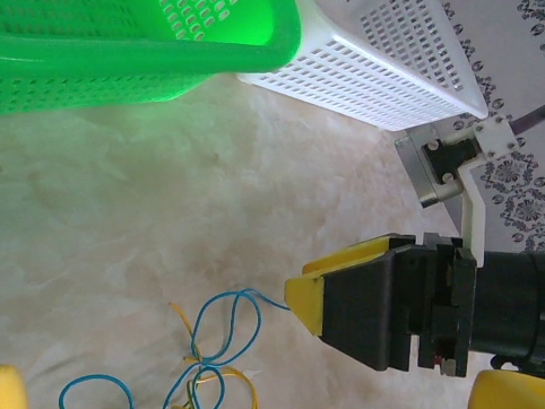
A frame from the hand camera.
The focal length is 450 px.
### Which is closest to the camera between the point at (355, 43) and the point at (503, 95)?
the point at (355, 43)

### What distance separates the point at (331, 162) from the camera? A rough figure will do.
45 cm

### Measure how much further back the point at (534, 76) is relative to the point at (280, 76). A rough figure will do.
22 cm

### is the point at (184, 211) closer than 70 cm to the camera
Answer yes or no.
yes

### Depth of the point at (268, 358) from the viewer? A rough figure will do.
28 cm

